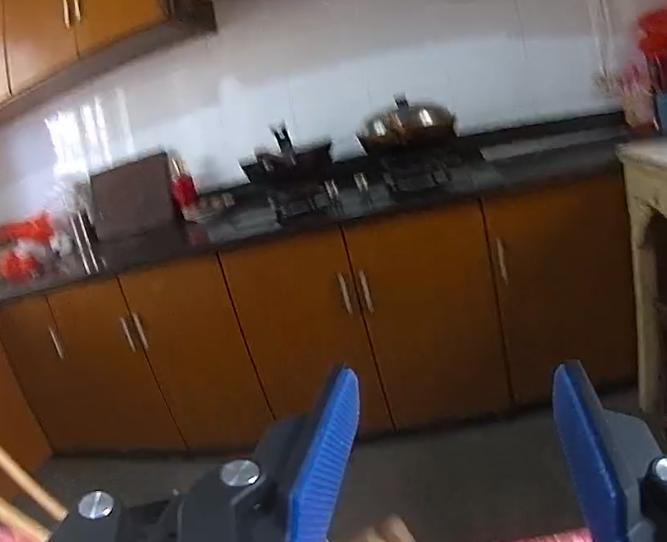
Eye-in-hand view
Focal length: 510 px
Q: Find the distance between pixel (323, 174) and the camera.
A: Close to 158.3 centimeters.
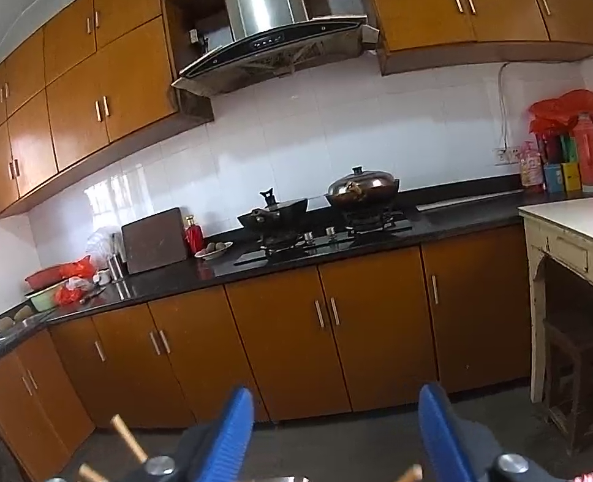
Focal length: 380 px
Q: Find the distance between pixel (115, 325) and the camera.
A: Close to 156.6 centimeters.
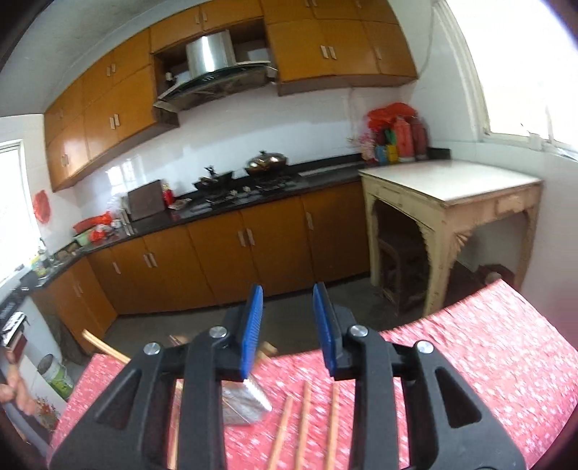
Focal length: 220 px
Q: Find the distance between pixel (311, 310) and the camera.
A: Close to 137.8 centimeters.
